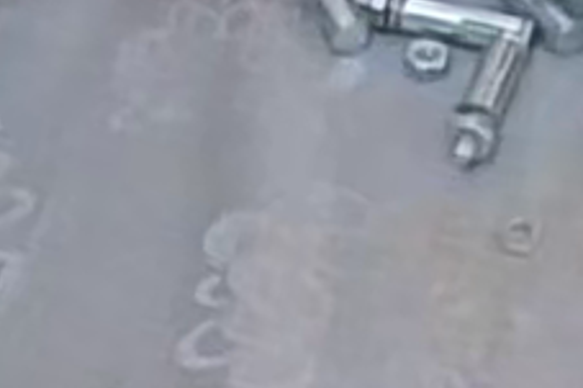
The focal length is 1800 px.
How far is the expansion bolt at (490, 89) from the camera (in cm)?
53.2
